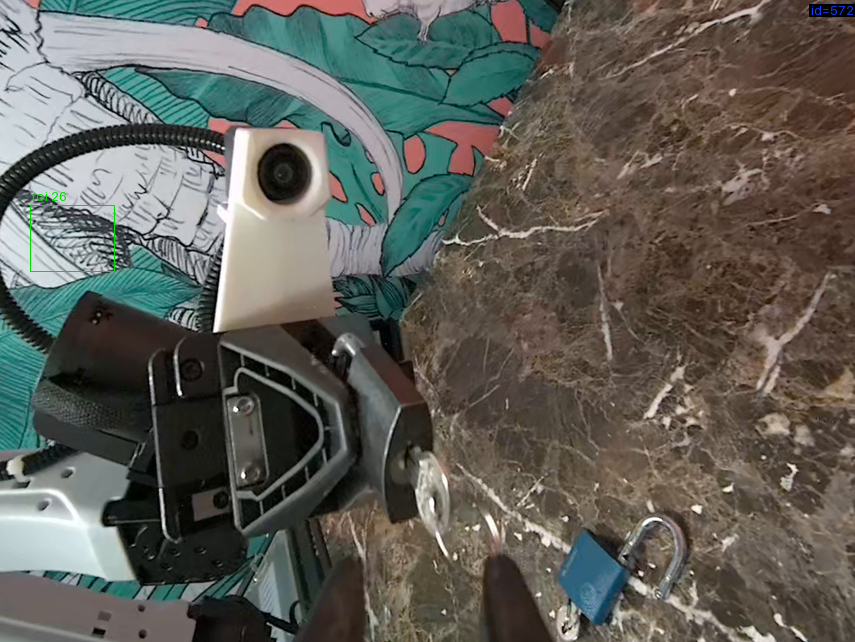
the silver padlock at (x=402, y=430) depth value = 12.9cm.
